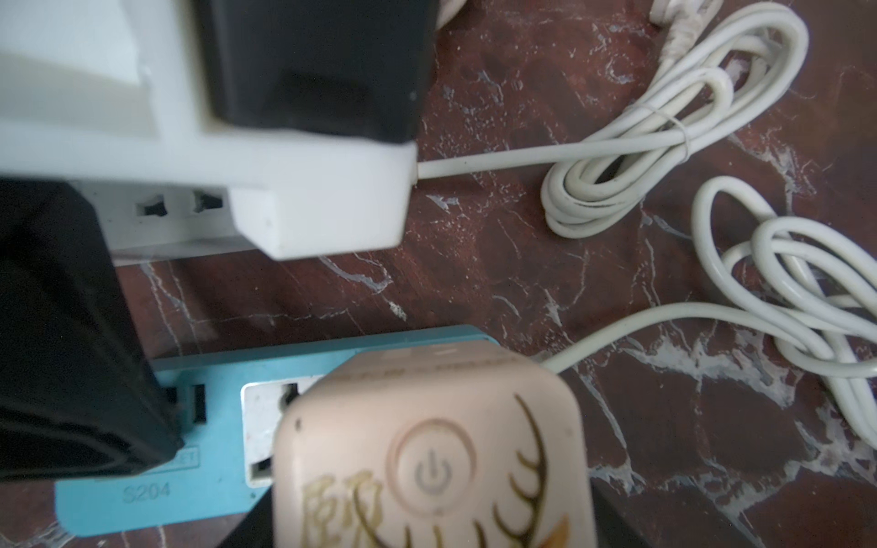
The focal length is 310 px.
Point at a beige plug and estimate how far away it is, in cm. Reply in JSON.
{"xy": [430, 444], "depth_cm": 5.2}
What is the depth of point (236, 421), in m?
0.110
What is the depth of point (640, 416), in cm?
16.7
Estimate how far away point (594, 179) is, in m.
0.151
